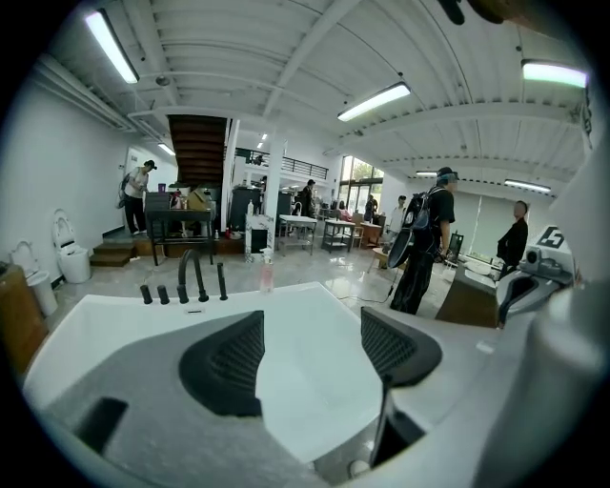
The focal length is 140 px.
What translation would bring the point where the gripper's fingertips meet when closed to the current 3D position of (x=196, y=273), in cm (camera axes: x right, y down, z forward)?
(-51.6, 8.6, 43.9)

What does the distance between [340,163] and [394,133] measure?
339.9 cm

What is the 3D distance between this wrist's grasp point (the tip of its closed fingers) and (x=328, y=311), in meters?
0.661

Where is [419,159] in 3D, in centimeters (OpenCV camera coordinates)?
(302.0, -226.0, 303.5)

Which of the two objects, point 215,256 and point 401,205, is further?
point 401,205

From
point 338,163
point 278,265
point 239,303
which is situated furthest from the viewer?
point 338,163

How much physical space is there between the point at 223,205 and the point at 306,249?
2.098 m

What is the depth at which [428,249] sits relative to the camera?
3.728ft

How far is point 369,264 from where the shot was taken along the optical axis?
3.050 metres

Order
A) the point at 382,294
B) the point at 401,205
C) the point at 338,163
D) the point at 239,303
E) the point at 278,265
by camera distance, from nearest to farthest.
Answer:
the point at 239,303 → the point at 382,294 → the point at 278,265 → the point at 401,205 → the point at 338,163

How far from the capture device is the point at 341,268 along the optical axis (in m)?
2.691

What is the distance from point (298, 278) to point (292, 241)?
1.245 meters

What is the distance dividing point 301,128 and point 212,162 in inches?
97.63

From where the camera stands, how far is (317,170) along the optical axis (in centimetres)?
586.8

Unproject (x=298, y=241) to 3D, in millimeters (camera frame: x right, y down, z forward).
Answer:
(-235, -16, 3297)

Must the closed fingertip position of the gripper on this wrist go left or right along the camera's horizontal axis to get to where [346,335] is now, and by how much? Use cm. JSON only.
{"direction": "right", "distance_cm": 15.2}

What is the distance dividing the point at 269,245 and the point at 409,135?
11.746ft

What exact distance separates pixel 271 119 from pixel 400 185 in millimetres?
5325

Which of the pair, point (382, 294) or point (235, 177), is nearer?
point (382, 294)

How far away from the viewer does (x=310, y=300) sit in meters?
0.771

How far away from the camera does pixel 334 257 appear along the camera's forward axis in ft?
10.555

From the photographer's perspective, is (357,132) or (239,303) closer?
(239,303)

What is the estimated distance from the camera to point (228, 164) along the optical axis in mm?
2400

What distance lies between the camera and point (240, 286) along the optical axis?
168.3 cm

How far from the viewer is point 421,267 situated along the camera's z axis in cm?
119.0

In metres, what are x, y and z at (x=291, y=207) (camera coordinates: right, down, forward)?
(-0.423, -0.832, 3.342)

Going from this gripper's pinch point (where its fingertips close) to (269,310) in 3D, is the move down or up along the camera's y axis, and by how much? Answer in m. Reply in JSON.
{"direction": "down", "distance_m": 0.320}
